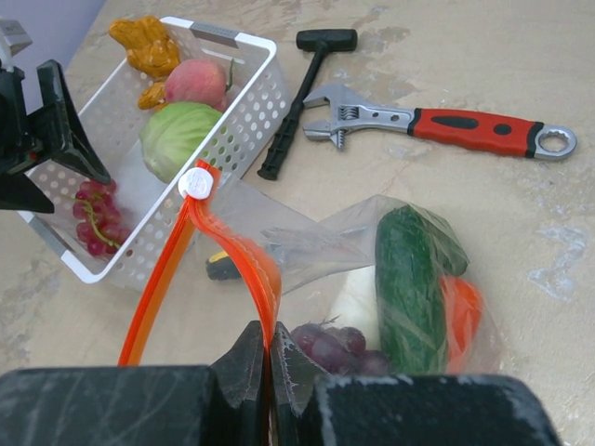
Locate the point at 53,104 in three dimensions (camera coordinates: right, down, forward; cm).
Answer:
(-21.7, -10.5, 34.4)

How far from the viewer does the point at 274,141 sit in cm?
44.6

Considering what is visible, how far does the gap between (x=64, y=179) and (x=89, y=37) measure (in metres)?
0.39

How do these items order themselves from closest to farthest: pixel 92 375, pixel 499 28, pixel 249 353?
1. pixel 92 375
2. pixel 249 353
3. pixel 499 28

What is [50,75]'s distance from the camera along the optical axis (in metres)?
0.36

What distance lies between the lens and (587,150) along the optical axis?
1.126 ft

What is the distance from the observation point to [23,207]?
0.39m

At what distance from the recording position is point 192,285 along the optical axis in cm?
41.4

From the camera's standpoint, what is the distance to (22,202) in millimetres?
386

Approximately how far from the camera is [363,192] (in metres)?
0.39

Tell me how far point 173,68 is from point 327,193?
0.866 ft

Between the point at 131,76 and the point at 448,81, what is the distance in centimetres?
37.3

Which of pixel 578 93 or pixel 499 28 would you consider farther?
pixel 499 28

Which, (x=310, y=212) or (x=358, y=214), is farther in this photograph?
(x=310, y=212)

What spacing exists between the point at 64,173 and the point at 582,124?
544 millimetres

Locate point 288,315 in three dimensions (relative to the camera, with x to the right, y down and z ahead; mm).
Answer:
(-9, 83, 364)

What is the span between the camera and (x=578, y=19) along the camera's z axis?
400mm
